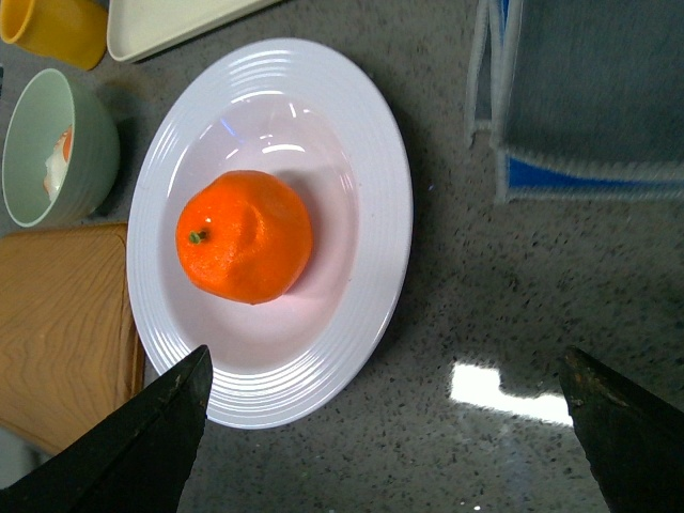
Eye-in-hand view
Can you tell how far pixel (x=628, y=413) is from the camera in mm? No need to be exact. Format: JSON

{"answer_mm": 78}

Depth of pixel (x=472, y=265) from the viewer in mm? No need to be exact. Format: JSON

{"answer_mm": 203}

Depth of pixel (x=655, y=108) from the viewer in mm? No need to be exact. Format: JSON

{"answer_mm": 158}

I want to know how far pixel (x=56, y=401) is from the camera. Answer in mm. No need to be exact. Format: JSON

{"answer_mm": 378}

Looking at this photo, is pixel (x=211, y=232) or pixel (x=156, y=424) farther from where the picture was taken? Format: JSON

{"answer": "pixel (x=211, y=232)"}

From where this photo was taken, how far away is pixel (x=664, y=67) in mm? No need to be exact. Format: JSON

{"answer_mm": 158}

